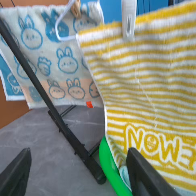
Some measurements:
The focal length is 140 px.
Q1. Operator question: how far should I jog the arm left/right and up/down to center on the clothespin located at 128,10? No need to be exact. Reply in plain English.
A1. The horizontal and vertical correction to target the clothespin located at 128,10 is 52 mm to the right and 84 mm up.

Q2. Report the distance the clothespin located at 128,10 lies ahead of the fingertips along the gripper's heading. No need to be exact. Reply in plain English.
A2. Ignoring sideways offset, the clothespin located at 128,10 is ahead of the fingertips along the gripper's pointing direction by 98 mm.

